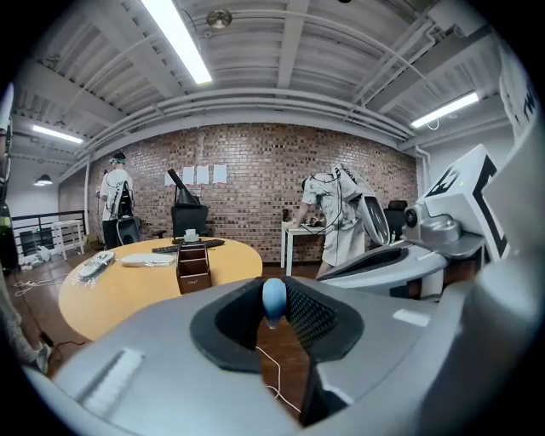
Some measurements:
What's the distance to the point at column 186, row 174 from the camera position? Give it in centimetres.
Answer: 185
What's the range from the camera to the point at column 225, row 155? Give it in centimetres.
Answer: 187
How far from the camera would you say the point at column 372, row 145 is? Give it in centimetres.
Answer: 202
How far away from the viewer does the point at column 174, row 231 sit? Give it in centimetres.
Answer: 142
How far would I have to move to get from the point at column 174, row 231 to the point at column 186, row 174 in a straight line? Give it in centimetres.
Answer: 99
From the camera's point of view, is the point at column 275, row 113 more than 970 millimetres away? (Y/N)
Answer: Y.
